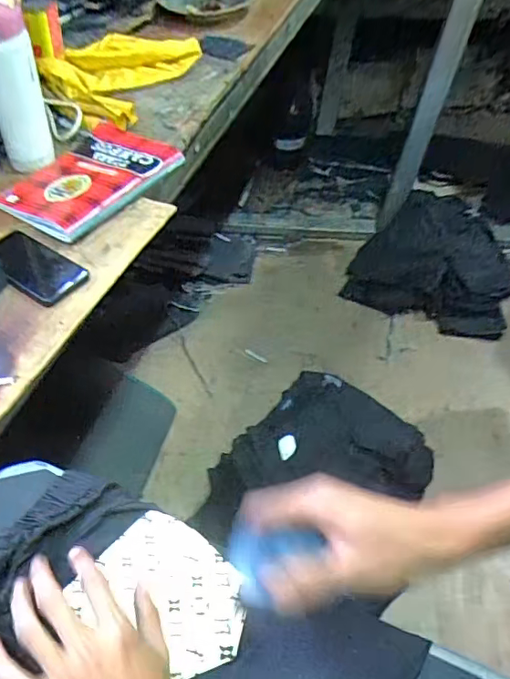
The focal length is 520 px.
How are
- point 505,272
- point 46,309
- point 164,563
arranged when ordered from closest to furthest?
point 164,563
point 46,309
point 505,272

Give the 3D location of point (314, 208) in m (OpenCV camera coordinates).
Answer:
(0.174, -0.421, 2.161)

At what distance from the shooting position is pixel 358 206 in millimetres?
2173

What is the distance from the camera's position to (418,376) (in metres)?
1.690

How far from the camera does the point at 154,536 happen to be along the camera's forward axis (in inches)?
16.94

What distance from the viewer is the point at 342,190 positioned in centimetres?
226.2

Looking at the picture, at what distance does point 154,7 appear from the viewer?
4.078ft

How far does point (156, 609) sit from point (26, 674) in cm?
11.6

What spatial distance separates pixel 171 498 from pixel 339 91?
159.7 cm

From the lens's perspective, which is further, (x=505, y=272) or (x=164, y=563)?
(x=505, y=272)

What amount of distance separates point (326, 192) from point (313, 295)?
1.738 ft

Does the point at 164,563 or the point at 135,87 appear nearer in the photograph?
the point at 164,563

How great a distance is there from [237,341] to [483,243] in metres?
0.878

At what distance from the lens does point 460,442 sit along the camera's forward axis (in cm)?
154.0

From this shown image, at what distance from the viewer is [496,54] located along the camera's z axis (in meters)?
2.160

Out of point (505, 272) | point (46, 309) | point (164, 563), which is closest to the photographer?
point (164, 563)

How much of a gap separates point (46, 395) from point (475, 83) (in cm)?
177.7

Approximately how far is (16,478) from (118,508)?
11.0cm

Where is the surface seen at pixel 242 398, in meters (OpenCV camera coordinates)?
(-0.056, 0.201, 1.554)

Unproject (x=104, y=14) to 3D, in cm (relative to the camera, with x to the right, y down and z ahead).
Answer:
(-32.6, -61.4, 119.2)

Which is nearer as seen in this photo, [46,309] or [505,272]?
[46,309]

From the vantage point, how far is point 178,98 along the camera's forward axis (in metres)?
1.030

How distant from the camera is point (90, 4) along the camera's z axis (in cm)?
118.6
